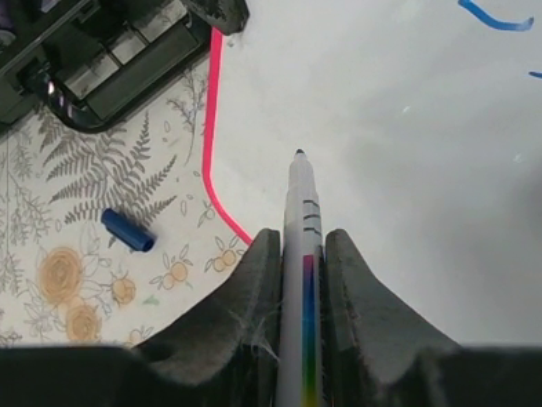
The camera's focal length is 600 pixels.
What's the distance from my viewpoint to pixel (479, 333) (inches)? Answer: The depth is 8.7 inches.
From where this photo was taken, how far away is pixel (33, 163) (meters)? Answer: 0.458 meters or so.
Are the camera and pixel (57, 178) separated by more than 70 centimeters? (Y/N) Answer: N.
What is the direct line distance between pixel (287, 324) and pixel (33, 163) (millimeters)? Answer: About 395 millimeters.
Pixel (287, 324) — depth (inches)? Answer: It's roughly 4.3 inches from the lens.
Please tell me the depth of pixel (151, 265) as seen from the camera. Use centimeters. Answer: Around 39.5 centimeters.
